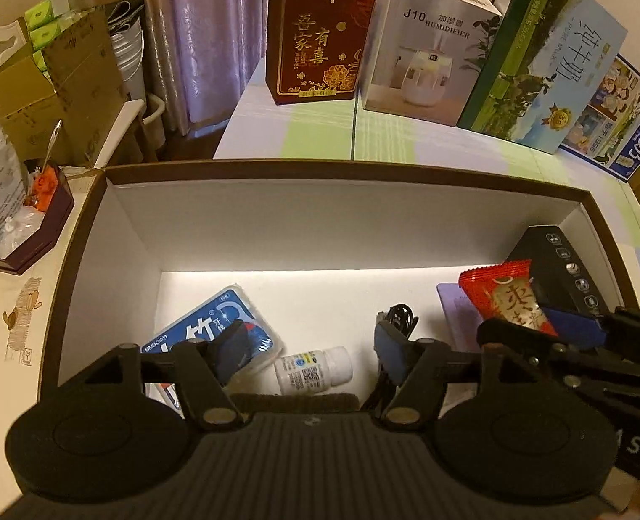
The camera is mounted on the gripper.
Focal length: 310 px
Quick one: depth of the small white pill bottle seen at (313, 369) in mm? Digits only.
185
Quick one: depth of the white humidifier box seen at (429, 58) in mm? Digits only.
291
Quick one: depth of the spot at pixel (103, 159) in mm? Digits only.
712
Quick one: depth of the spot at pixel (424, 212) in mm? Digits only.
187
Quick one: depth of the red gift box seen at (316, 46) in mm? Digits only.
291
